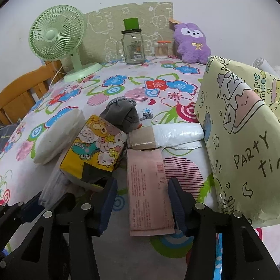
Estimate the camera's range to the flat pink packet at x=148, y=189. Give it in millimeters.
I'd say 115 mm.
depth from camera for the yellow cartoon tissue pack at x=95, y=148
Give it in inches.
That's 5.0 in.
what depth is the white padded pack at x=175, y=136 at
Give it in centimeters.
Somewhere near 15.2 cm.
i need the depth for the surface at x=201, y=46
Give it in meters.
Around 0.365 m.
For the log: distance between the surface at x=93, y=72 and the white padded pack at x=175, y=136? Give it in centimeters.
My estimate is 44.2 cm.
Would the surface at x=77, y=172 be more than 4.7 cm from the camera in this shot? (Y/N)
Y
